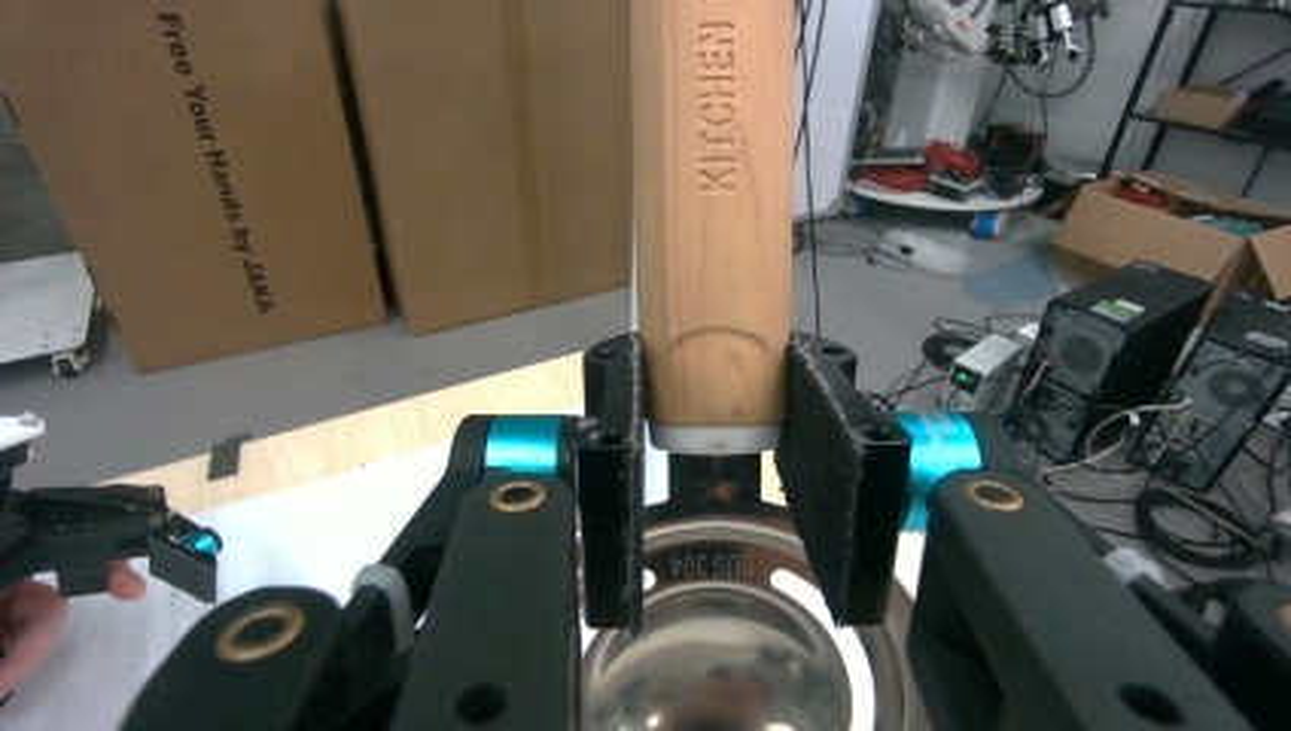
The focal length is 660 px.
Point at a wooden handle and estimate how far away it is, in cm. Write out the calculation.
Pixel: (710, 214)
Edges: (638, 227), (790, 224)
Span in the image = √((790 - 638)² + (227 - 224)²) = 152 px
Actual span ≈ 2.4 cm
Depth = focal length × actual span / span in the image = 660 × 2.4 / 152 = 10.4 cm
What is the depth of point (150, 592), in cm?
41.1
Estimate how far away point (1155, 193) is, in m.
2.24
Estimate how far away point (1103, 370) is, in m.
1.36
